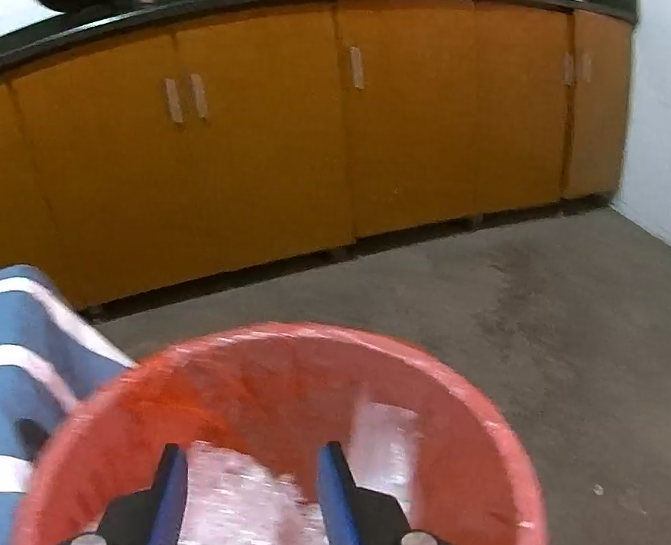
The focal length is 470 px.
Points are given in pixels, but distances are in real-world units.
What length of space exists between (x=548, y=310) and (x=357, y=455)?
1.006 metres

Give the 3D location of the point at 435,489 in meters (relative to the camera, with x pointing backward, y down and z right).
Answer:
(-0.283, 0.140, 0.071)

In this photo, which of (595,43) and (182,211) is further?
(595,43)

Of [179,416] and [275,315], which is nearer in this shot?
[179,416]

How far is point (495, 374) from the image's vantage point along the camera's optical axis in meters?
0.953

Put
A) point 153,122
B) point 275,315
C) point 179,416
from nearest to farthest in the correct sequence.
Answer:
point 179,416 → point 153,122 → point 275,315

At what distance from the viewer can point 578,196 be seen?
1537 millimetres

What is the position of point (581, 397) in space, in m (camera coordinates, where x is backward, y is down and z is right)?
(-0.877, 0.238, 0.533)

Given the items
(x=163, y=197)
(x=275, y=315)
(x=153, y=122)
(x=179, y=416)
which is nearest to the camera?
(x=179, y=416)

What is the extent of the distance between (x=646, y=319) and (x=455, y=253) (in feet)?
1.979

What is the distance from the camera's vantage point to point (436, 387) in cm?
27.7

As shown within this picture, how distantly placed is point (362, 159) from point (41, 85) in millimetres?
797

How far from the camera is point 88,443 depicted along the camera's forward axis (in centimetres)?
24.2

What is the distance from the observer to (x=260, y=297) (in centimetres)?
122.1

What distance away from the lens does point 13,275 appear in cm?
42.0

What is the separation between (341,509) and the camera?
0.086m

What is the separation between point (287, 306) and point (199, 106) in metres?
0.537

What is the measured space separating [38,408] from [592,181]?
1.766 m

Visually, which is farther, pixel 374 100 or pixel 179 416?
pixel 374 100

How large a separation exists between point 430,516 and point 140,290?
3.423ft

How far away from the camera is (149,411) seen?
283mm

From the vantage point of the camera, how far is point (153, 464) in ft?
0.941

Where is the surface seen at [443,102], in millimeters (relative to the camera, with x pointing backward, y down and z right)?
(-1199, -465, 304)
